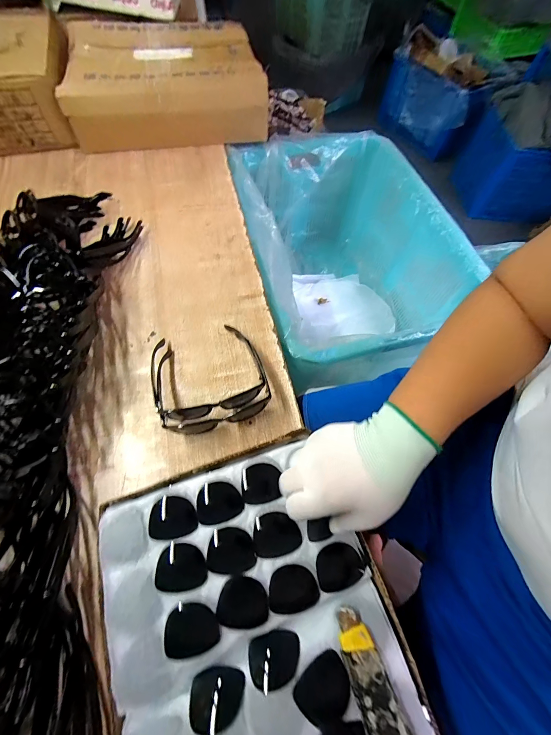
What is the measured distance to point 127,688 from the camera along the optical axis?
0.28 m

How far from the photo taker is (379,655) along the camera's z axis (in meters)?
0.28

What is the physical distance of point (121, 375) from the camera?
0.47 meters

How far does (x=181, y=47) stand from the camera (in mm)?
736

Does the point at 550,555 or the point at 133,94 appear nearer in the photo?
the point at 550,555

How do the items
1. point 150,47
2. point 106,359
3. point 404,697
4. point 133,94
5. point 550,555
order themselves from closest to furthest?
point 550,555 < point 404,697 < point 106,359 < point 133,94 < point 150,47

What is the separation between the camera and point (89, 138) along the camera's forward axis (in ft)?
2.29

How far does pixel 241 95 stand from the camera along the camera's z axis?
689 mm

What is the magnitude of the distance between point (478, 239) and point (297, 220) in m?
1.81

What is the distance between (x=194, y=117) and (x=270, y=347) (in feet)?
2.02

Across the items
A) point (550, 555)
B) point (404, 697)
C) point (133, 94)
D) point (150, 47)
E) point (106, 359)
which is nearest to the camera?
point (550, 555)

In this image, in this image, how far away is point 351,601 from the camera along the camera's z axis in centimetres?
32.0

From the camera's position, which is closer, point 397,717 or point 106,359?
point 397,717

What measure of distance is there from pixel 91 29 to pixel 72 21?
2.31 inches

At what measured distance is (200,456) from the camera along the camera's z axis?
41.9 centimetres

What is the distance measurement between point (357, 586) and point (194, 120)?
952 millimetres

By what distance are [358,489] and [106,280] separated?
1.804 feet

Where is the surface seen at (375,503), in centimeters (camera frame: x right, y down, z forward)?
(9.0, 12.3, 26.8)

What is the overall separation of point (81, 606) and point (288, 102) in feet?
5.56

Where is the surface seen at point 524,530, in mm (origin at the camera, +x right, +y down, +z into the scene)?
(225, 148, 269)

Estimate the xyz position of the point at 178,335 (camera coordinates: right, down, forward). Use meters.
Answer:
(-0.164, -0.054, 0.507)

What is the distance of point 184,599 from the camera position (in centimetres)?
30.7

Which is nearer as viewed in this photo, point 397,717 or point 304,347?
point 397,717
